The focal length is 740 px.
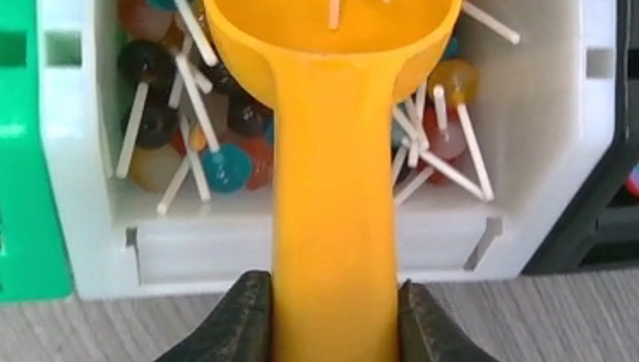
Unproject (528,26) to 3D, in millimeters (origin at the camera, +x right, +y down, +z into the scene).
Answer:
(51, -37, 179)

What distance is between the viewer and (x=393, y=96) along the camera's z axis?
15.6 cm

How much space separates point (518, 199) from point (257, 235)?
0.218 ft

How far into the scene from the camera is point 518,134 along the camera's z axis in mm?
185

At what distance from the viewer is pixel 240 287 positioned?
13.6 centimetres

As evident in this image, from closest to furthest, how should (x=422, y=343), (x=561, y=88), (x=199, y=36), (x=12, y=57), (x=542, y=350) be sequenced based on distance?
(x=422, y=343) < (x=12, y=57) < (x=561, y=88) < (x=199, y=36) < (x=542, y=350)

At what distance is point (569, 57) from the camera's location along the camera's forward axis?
162mm

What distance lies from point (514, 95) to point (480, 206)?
0.031 m

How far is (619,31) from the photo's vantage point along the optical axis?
6.33 inches

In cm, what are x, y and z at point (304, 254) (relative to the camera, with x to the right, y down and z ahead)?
(-0.2, 1.3, 12.8)

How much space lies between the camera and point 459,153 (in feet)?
0.680

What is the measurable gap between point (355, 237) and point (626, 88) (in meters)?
0.075

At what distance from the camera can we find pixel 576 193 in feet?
0.587

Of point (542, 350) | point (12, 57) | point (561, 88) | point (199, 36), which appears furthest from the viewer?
point (542, 350)

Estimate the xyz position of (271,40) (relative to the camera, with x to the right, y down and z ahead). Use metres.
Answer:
(-0.011, -0.032, 0.171)

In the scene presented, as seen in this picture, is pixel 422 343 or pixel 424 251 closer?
pixel 422 343

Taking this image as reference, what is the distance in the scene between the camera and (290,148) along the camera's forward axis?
5.55 inches

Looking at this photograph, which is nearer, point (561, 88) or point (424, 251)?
point (561, 88)

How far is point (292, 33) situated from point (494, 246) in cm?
7.7

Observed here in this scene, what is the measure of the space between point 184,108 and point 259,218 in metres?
0.038

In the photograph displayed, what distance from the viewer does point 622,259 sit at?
213 millimetres

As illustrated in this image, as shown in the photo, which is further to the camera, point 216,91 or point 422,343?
point 216,91

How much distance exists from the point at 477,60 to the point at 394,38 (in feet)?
0.146
